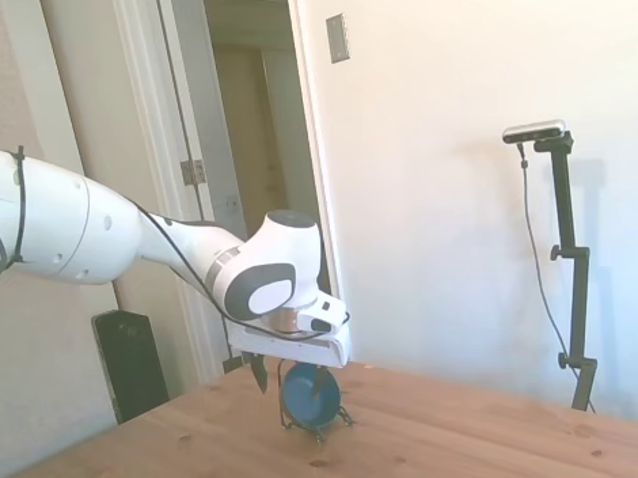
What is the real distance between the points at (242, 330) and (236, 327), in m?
0.010
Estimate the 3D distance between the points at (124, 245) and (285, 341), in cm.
36.5
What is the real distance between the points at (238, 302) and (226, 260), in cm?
6.0
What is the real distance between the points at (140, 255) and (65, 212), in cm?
21.0
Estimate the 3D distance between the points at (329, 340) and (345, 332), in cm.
2.9
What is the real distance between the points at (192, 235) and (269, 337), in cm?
21.0
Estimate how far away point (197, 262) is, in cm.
73.0
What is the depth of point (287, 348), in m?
0.866
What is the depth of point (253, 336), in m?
0.865
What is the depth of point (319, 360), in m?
0.867
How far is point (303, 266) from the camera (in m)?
0.759
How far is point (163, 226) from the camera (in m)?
0.700
